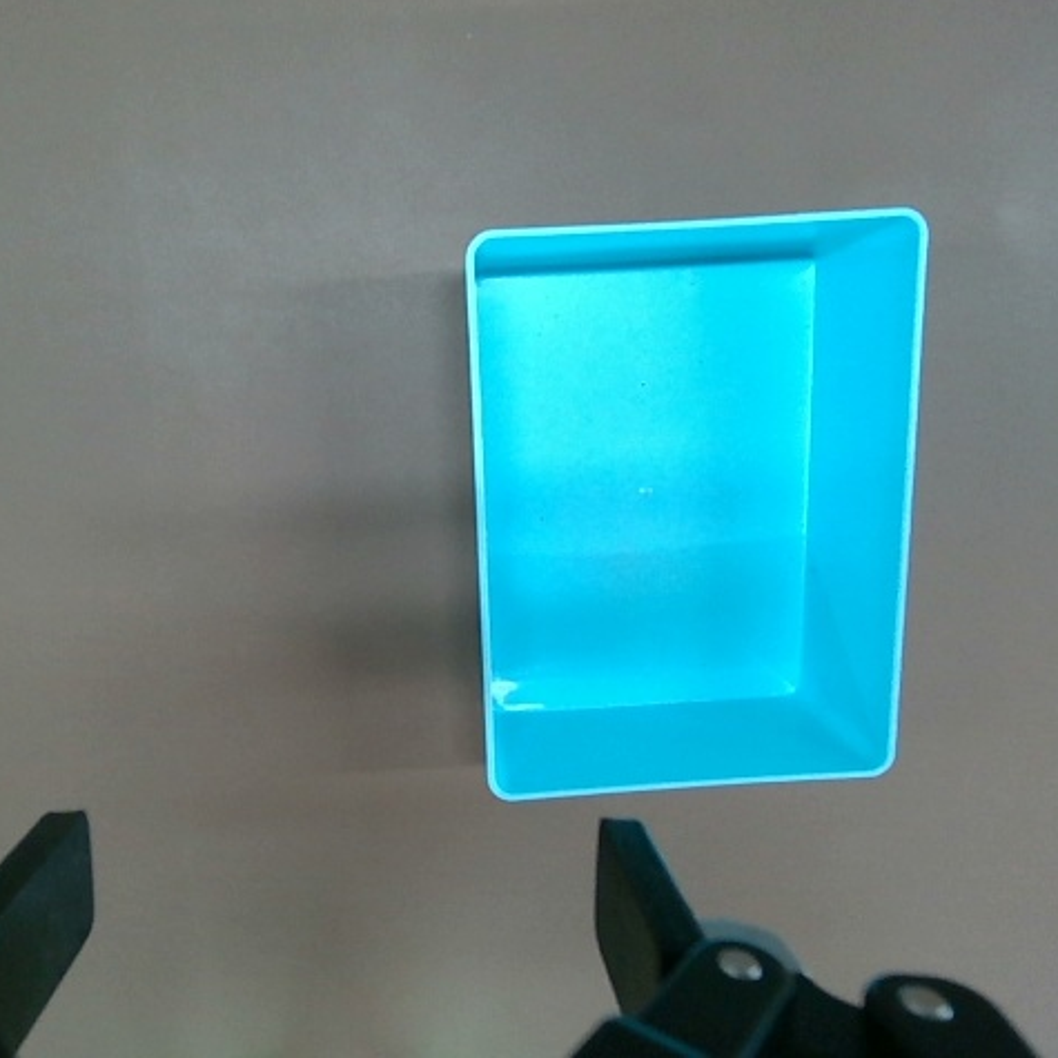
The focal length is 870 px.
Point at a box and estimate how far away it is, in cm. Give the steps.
Location: (860, 482)
Edge pixels: (695, 224), (718, 785)
Apparent span = √((718 - 695)² + (785 - 224)²) = 561 px
Real span ≈ 31.8 cm
Distance from the camera = focal length × real span / apparent span = 870 × 31.8 / 561 = 49.3 cm
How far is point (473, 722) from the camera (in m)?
0.60
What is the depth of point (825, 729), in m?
0.55
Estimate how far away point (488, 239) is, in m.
0.44
